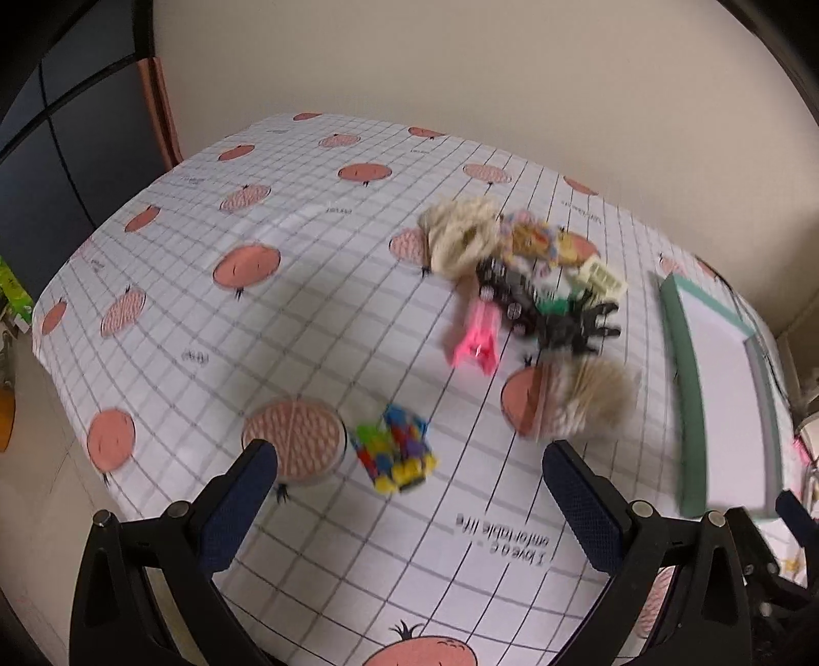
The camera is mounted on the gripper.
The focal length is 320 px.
- Let's figure out how wide the multicoloured block toy at (396, 450) is. [inches] Leave out the unit.
= 1.7
- Between the pink clip at (478, 336) and the multicoloured block toy at (396, 450), which is at greater depth?
= pink clip
- What distance is the table at (318, 333) from the camera at (inches)? Leave out the unit.
= 8.9
